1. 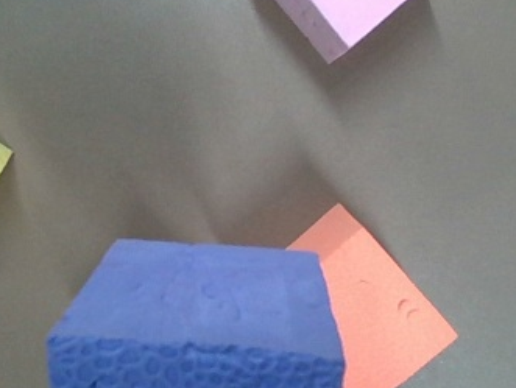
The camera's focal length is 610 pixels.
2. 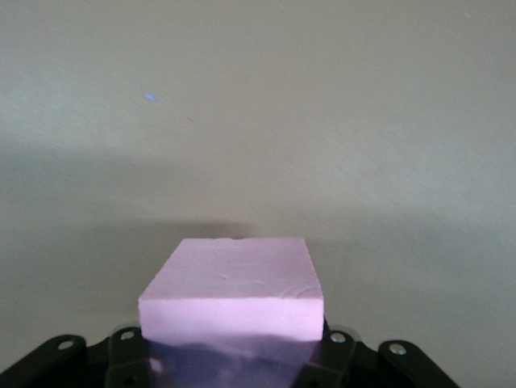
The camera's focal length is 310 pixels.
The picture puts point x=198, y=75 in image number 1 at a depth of 0.288 m.
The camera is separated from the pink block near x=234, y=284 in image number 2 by 0.114 m.
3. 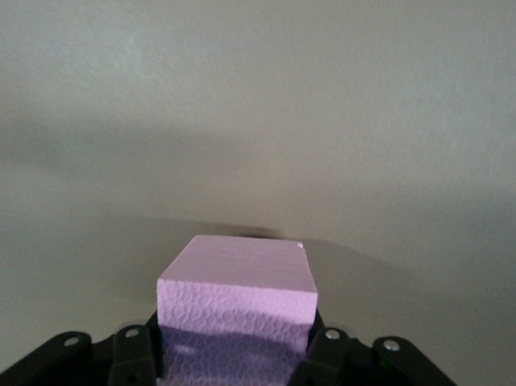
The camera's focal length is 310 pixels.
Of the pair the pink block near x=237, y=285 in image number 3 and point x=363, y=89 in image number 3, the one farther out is point x=363, y=89 in image number 3.
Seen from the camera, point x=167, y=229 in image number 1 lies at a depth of 0.297 m.
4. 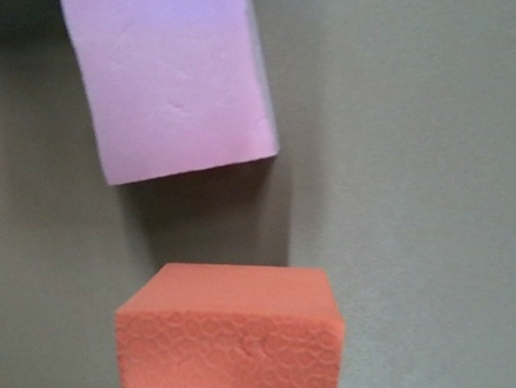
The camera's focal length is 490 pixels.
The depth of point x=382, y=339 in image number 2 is 0.236 m.
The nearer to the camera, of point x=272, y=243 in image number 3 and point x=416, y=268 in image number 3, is point x=272, y=243 in image number 3.
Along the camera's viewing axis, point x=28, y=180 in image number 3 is 0.214 m out.
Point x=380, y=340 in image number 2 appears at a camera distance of 0.236 m.
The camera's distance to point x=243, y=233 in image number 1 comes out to 0.298 m.
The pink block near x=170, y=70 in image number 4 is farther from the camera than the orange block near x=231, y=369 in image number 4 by 0.040 m.
